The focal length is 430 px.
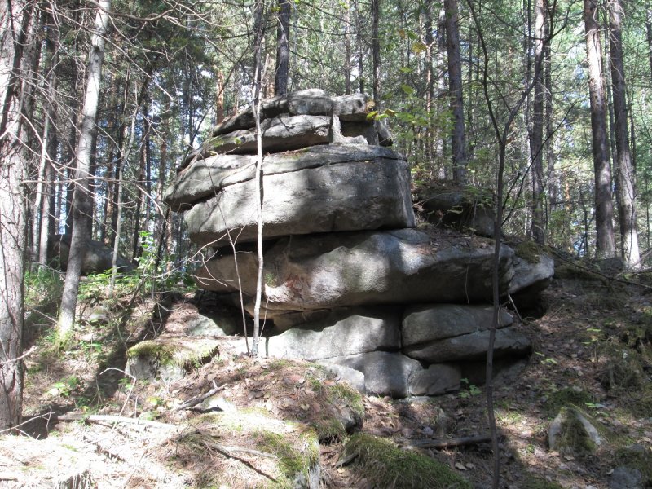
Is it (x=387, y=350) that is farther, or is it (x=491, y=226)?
(x=491, y=226)

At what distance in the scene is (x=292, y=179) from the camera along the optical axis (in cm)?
673

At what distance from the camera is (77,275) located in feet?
26.6

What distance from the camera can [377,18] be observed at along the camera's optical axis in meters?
7.89

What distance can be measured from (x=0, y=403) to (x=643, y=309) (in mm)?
8891

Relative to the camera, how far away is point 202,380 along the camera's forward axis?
5957mm

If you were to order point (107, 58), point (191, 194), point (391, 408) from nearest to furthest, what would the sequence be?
1. point (391, 408)
2. point (191, 194)
3. point (107, 58)

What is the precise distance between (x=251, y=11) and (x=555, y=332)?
744 cm

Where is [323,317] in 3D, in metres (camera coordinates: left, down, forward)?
(0.03, 1.21, 7.16)

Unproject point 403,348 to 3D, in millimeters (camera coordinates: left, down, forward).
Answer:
(-1209, 1614, 6727)

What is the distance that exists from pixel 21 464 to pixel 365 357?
4574 millimetres

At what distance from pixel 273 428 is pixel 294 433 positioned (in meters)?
0.20

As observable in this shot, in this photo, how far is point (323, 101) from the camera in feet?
25.5

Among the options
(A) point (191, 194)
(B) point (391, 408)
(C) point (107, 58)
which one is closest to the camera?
(B) point (391, 408)

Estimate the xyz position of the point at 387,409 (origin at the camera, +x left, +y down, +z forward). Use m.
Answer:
(-0.83, 2.22, 5.82)

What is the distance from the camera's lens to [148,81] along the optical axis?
925cm

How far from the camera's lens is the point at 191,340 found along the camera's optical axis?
6.95 m

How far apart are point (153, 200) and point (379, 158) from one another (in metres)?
3.84

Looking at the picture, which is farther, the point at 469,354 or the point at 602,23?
the point at 602,23

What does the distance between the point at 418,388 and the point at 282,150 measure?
4554 mm

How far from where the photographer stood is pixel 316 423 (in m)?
4.63

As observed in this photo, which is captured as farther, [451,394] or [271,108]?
[271,108]

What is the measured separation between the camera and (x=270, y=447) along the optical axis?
3547mm
